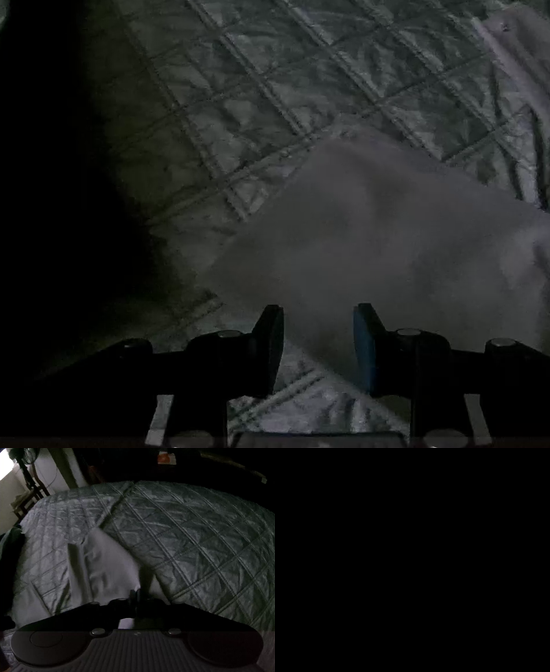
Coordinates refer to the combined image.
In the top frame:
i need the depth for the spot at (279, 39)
Maybe 257 mm.
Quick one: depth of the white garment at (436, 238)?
Approximately 205 mm.
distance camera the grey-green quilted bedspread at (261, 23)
The camera is 263 mm from the grey-green quilted bedspread at (261, 23).
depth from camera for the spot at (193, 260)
The spot at (193, 260) sits about 201 mm away.
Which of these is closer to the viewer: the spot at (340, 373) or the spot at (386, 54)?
I'd say the spot at (340, 373).
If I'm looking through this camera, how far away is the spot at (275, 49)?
253 mm, roughly.
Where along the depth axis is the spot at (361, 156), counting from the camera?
Estimated at 223 mm.
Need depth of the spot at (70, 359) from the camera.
About 181 mm.
